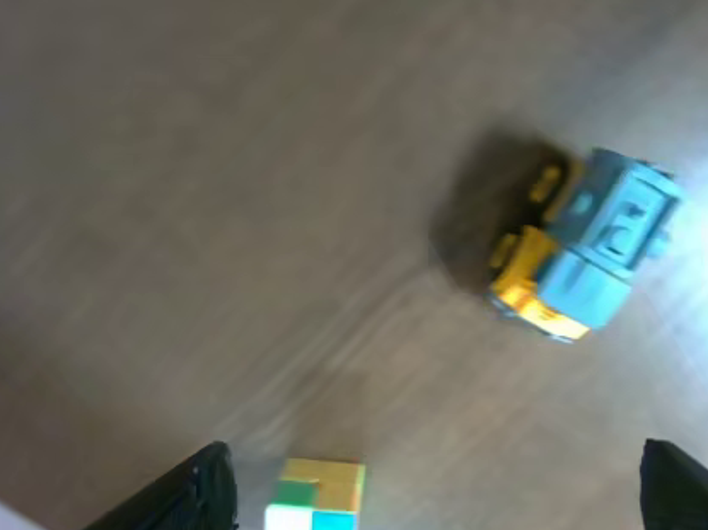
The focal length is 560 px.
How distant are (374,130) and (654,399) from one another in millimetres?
241

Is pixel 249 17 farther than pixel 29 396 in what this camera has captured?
No

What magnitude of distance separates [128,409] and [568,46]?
1.121 ft

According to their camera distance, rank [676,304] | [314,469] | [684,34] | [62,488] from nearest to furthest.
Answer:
[684,34]
[676,304]
[314,469]
[62,488]

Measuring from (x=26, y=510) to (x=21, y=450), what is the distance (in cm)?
4.3

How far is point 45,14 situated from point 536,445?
0.379 meters

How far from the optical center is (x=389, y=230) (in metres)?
0.324

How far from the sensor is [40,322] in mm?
359

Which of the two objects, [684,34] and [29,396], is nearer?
[684,34]

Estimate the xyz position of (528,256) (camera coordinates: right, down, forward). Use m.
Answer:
(0.095, -0.005, 0.294)

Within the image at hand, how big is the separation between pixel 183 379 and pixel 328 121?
7.14 inches

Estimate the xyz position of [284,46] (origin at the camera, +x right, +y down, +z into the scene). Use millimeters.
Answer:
(-37, -119, 310)

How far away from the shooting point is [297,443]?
1.178 ft

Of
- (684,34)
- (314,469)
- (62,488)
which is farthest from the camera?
(62,488)

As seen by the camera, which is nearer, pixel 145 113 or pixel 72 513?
pixel 145 113

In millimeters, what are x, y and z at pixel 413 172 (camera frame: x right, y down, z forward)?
(35, -53, 316)

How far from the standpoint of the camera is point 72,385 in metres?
0.366

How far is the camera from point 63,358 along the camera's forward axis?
0.362 m

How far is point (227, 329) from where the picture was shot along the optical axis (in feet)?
1.140

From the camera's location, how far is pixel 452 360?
1.107 ft

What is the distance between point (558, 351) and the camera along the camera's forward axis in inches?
12.97

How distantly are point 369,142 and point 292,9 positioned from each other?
81 mm

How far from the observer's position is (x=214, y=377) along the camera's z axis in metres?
0.355
